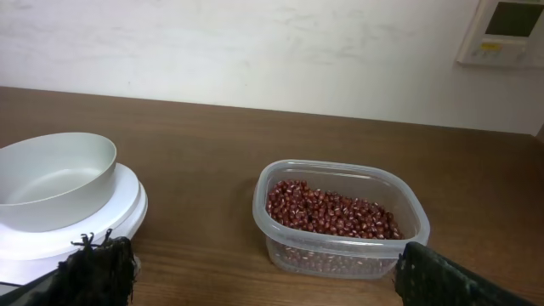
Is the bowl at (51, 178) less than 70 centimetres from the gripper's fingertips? yes
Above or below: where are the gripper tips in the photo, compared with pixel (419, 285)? above
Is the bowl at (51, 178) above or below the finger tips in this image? above
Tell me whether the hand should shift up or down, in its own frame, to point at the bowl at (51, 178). down
